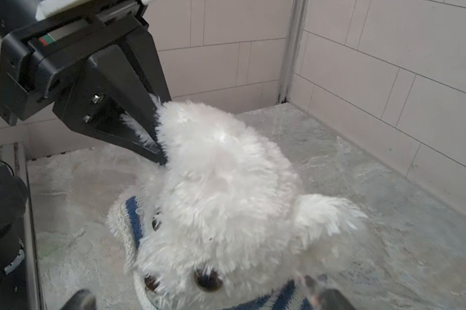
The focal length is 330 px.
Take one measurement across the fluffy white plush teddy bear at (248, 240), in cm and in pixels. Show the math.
Physical size ≈ 13.4 cm
Edge pixels: (127, 191), (327, 272)
Apparent size = sqrt((327 - 127)^2 + (272 - 191)^2) = 216 px
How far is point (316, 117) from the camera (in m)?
0.93
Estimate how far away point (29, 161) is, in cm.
67.6
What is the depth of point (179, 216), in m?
0.17
